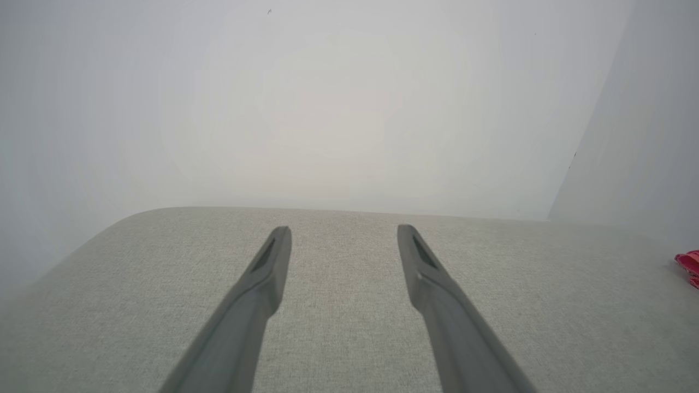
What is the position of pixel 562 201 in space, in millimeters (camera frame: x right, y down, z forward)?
(625, 49, 778)

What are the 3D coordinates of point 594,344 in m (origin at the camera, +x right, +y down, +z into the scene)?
(0.254, 0.167, 0.265)

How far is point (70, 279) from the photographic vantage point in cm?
31.2

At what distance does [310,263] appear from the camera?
13.81 inches

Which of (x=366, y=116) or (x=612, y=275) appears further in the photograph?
(x=366, y=116)

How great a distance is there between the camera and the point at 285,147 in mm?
615

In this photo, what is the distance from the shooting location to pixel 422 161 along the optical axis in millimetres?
671

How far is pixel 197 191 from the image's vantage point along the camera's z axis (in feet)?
2.061

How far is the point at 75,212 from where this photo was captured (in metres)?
0.613

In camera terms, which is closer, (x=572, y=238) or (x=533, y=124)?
(x=572, y=238)

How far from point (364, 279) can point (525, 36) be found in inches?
24.96

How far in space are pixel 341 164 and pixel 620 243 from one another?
57.8 cm

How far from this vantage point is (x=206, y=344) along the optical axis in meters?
0.058

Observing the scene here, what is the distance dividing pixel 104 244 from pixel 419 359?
45.6 centimetres

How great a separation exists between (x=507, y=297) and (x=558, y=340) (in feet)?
0.202

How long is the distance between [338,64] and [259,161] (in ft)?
0.914

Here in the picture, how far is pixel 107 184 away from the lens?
0.599 m

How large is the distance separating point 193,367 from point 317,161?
59.3 centimetres

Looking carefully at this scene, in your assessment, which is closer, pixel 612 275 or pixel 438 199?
pixel 612 275

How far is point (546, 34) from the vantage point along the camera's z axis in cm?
58.8

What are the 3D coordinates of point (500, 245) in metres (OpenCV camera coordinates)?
(0.241, 0.098, 0.428)
